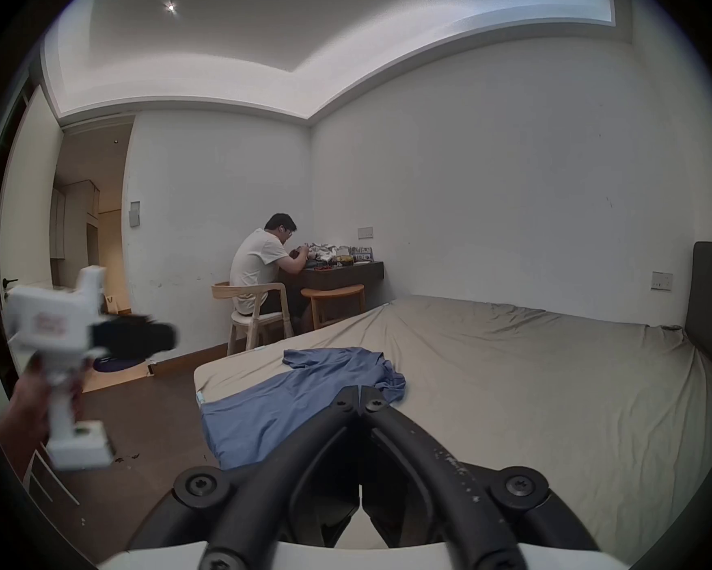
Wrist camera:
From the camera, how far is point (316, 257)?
about 2.009 m

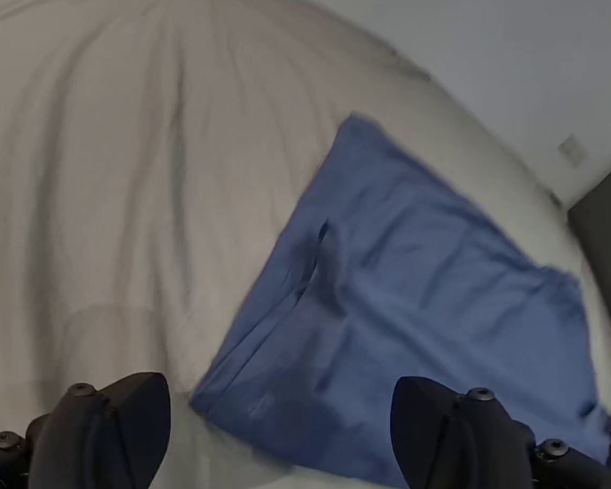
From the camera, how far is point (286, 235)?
about 0.198 m

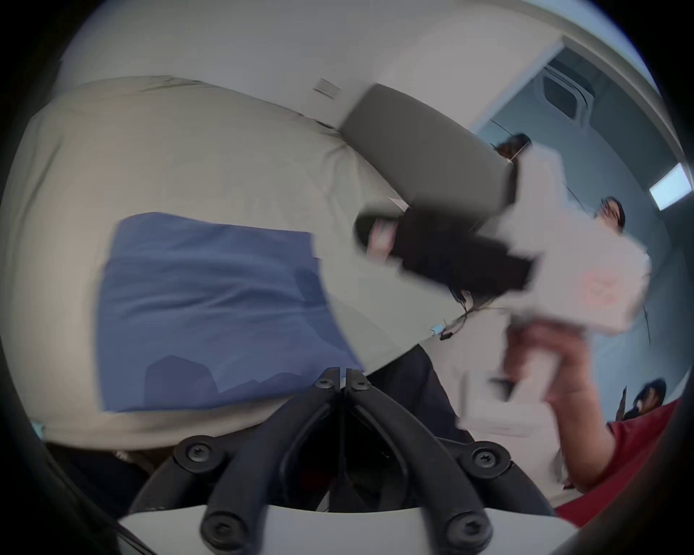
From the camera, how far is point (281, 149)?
about 0.507 m

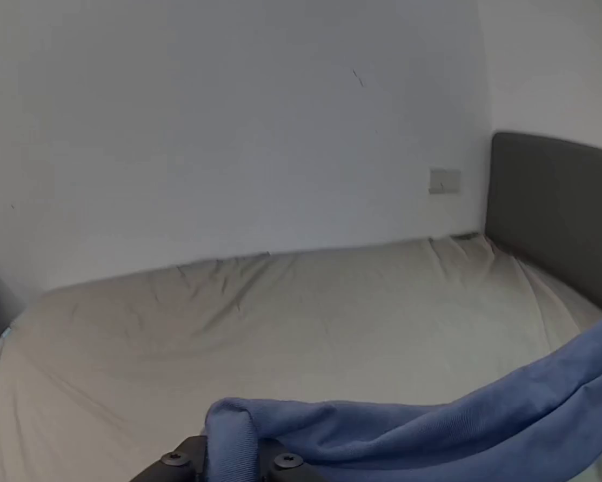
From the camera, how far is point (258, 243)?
about 1.130 m

